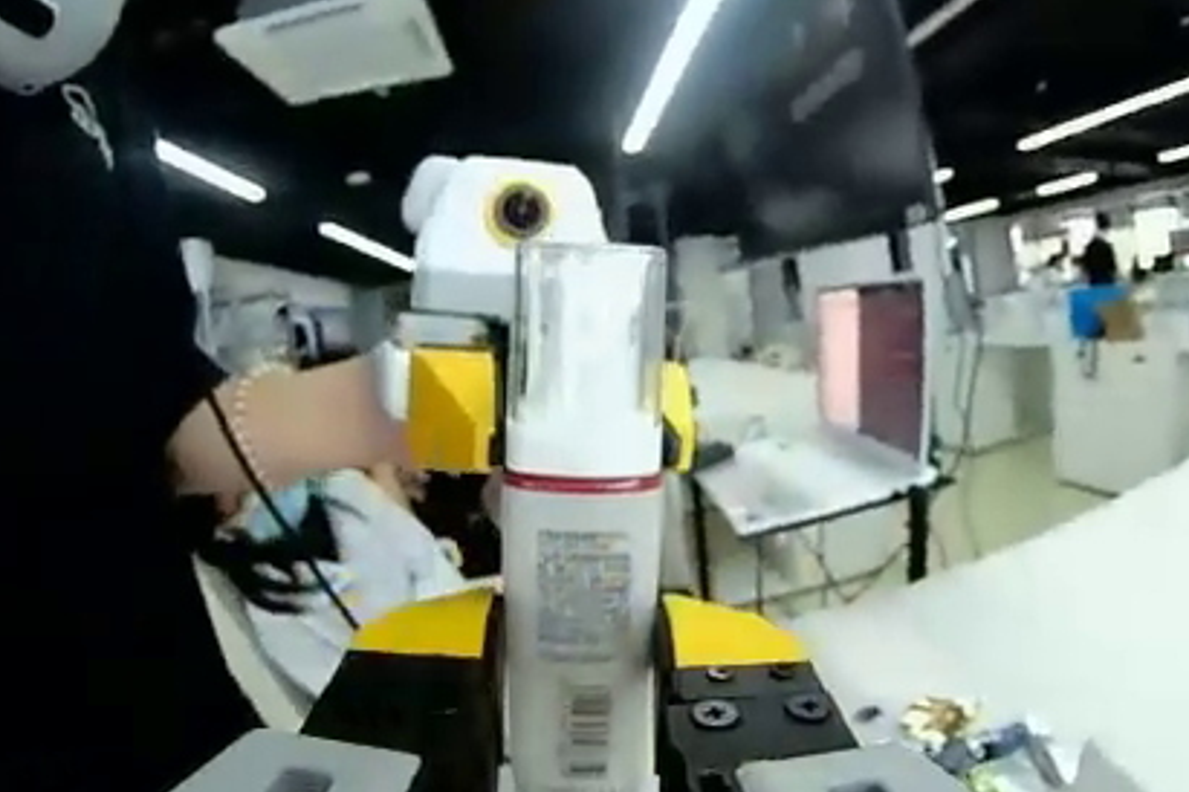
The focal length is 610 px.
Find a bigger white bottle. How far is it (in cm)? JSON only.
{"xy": [585, 440], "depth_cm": 10.4}
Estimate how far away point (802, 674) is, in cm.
7.8
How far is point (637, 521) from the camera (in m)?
0.103
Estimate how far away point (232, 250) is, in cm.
537.0
